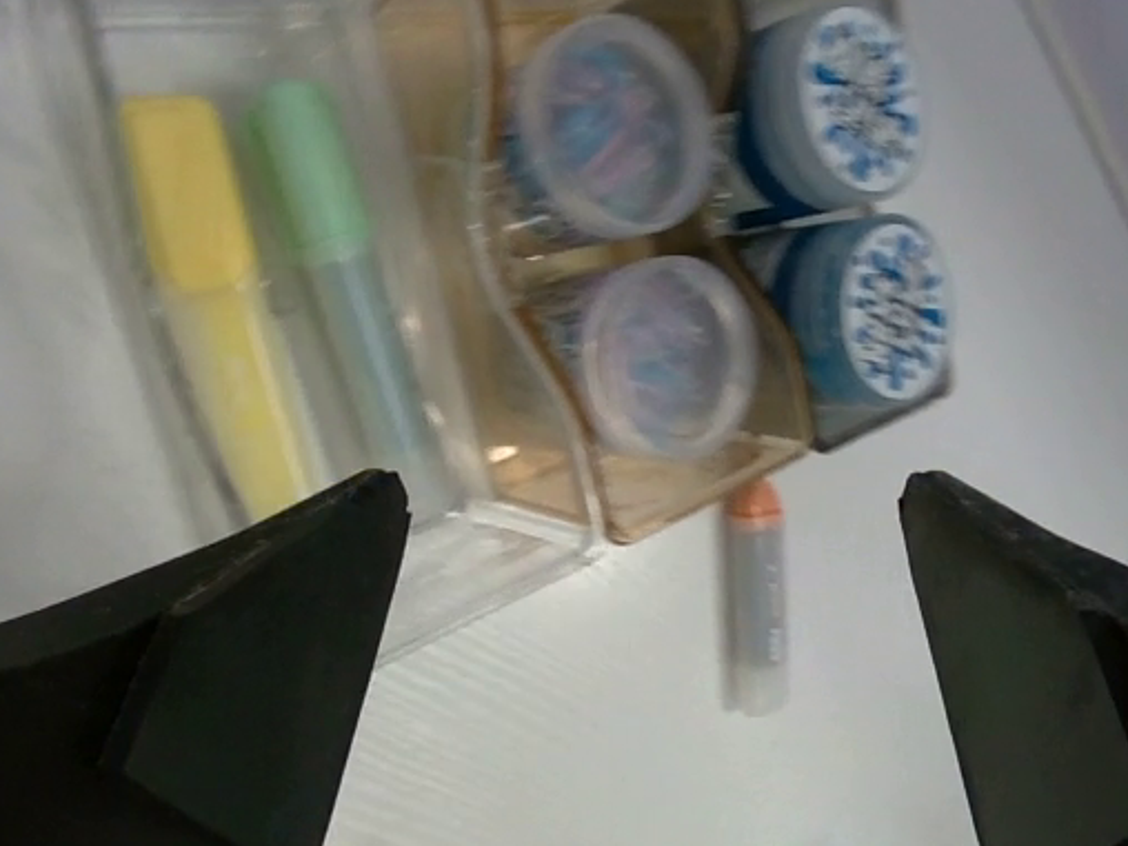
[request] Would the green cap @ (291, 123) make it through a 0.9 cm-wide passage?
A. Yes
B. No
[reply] B
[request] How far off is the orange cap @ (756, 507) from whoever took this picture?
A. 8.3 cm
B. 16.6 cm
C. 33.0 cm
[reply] C
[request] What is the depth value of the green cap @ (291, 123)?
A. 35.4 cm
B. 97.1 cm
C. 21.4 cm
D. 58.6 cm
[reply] C
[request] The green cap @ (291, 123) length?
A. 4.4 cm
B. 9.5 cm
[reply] A
